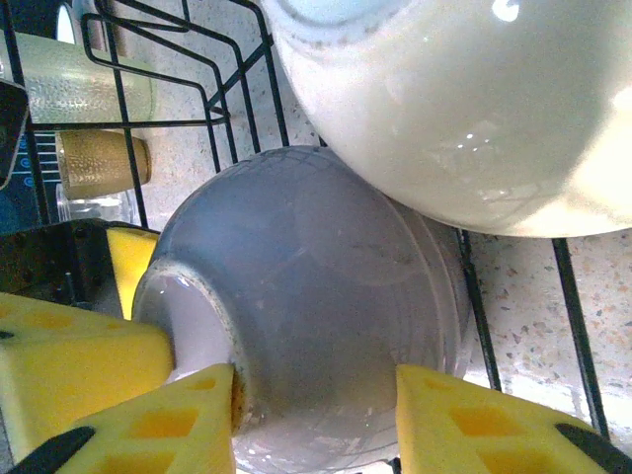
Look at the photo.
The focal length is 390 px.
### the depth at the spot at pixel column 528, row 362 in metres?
0.128 m

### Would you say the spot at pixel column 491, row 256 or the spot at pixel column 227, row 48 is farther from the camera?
The spot at pixel column 227, row 48

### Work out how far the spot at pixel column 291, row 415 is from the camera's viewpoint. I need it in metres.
0.090 m

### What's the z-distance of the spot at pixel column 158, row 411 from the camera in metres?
0.070 m

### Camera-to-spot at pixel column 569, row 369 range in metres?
0.118 m

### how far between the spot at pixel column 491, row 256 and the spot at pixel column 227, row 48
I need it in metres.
0.212 m

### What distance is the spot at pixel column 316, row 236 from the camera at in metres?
0.095 m

